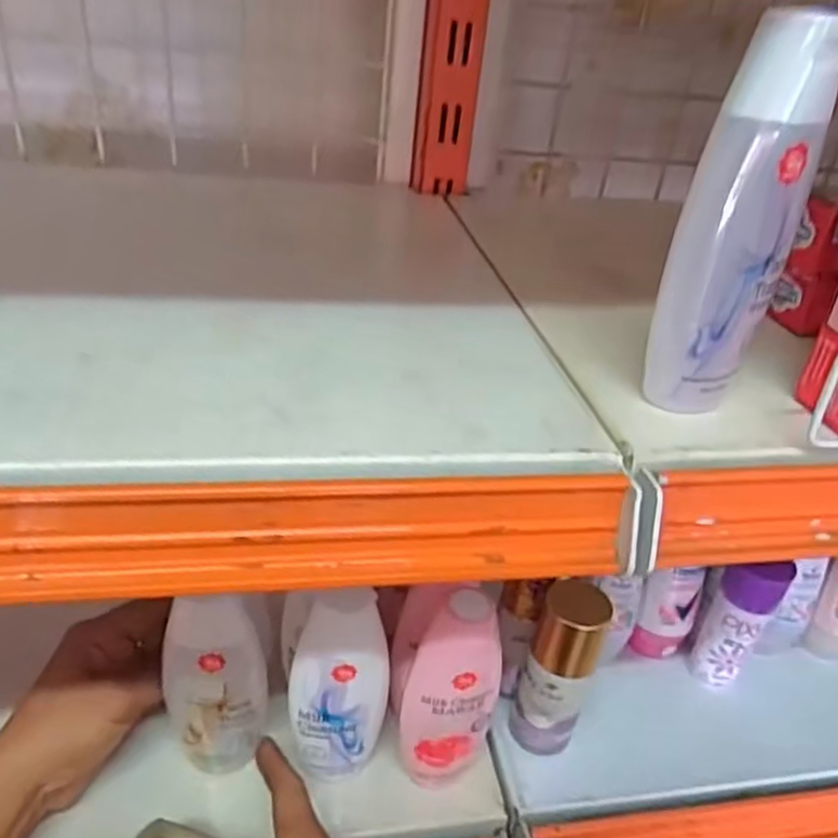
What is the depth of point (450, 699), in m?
0.359
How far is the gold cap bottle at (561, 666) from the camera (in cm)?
40.4
